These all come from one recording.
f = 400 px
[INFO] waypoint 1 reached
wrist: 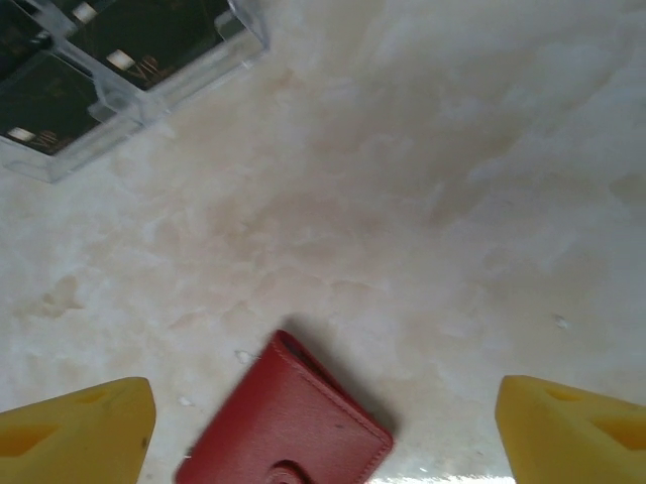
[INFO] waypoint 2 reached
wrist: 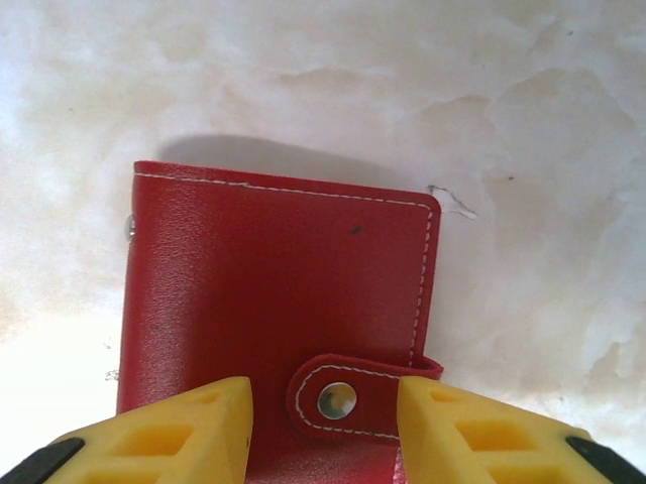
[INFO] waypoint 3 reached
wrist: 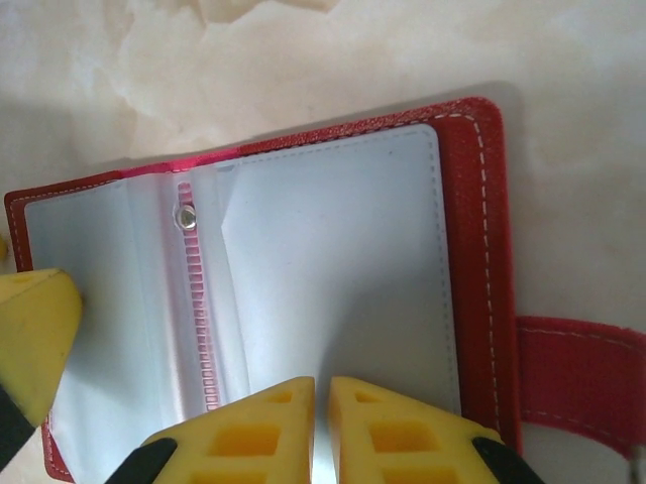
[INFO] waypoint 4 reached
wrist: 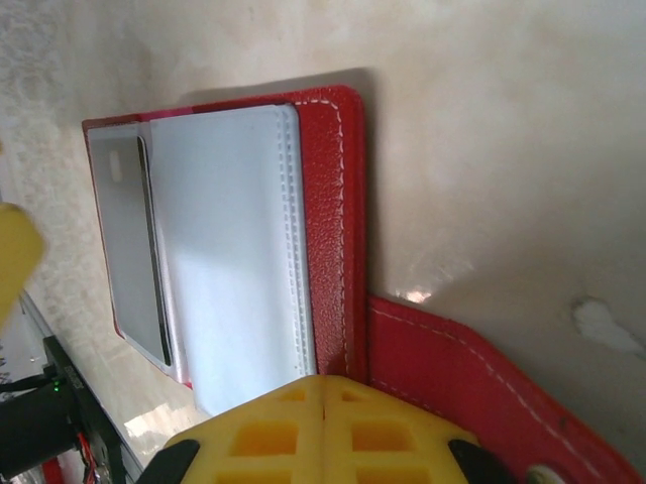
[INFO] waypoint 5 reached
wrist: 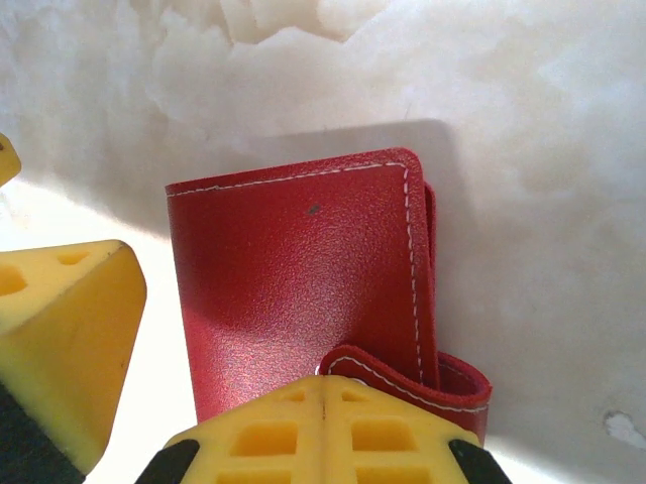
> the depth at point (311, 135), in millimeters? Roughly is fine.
103 mm
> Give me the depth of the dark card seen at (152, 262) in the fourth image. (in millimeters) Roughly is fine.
140 mm
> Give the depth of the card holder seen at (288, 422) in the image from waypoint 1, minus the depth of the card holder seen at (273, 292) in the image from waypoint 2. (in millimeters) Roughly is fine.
95 mm
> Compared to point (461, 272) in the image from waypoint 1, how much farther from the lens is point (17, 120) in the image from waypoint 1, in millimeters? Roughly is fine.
76 mm
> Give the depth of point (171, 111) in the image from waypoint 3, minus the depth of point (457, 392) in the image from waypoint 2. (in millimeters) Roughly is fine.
29 mm
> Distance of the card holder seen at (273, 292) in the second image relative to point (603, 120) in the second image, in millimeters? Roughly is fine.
107 mm
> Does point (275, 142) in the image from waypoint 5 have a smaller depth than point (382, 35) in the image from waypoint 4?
no
